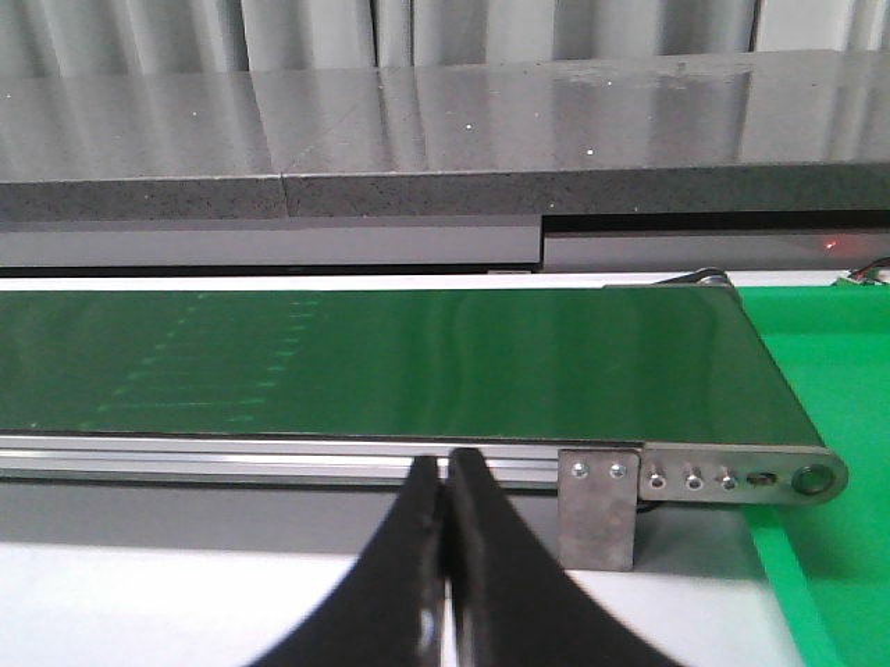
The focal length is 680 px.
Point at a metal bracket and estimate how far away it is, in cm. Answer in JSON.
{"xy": [598, 478], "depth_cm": 29.3}
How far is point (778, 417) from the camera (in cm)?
29.8
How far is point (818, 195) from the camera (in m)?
0.543
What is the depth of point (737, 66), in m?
0.951
